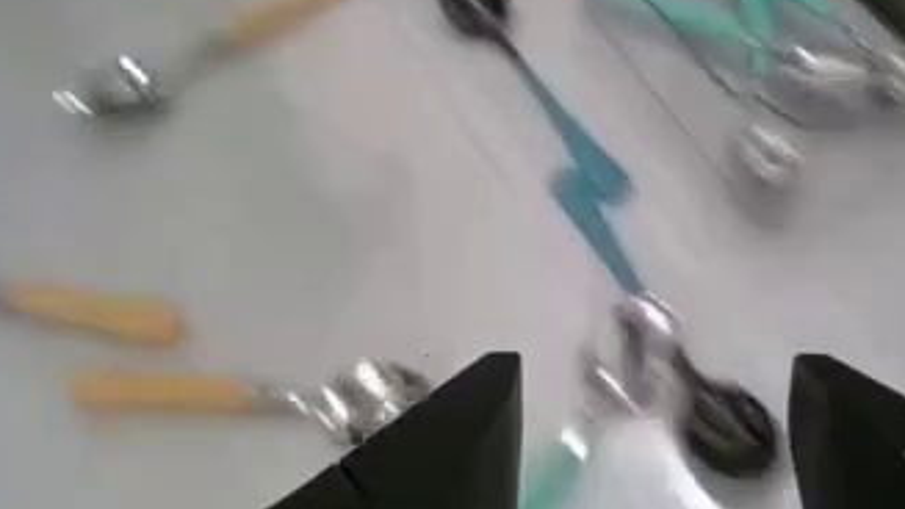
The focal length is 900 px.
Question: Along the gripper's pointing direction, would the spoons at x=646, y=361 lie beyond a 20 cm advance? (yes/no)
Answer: yes

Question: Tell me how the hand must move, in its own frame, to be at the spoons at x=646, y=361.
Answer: 2.4 cm right, then 15.2 cm down, then 29.1 cm forward

